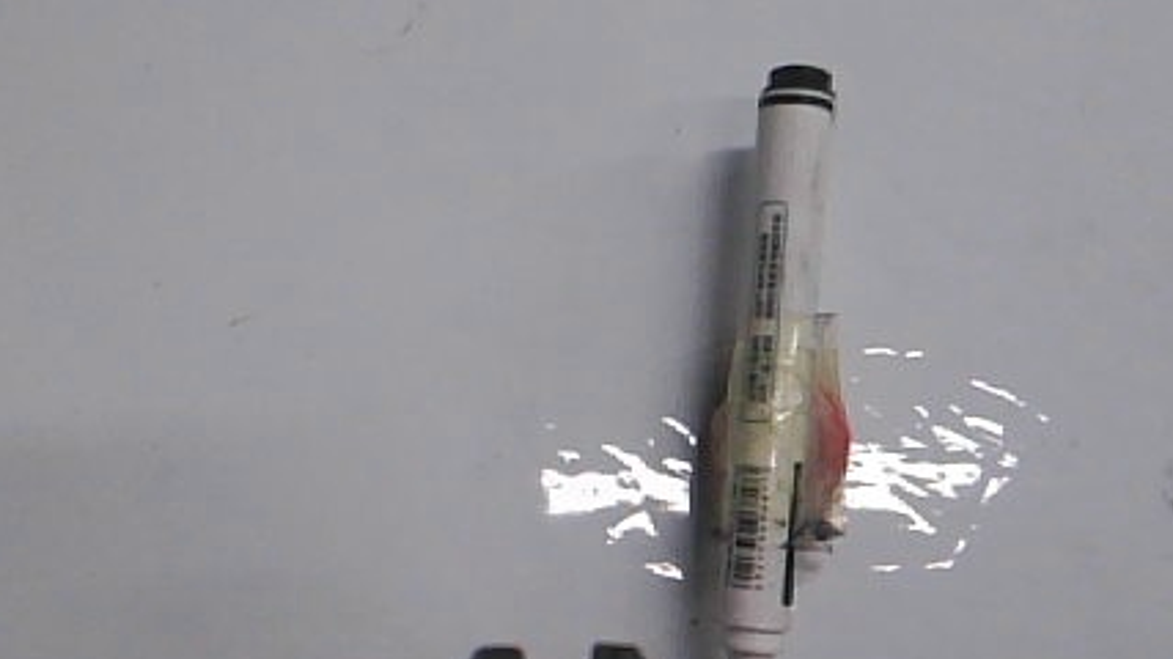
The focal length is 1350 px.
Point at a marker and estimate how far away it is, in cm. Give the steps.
Location: (767, 413)
Edge pixels: (723, 411), (811, 418)
Apparent span = √((811 − 723)² + (418 − 411)²) = 88 px
Actual span ≈ 1.7 cm
Depth = focal length × actual span / apparent span = 1350 × 1.7 / 88 = 26.1 cm
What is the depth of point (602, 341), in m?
0.285
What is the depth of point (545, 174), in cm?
28.8
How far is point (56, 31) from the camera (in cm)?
28.1
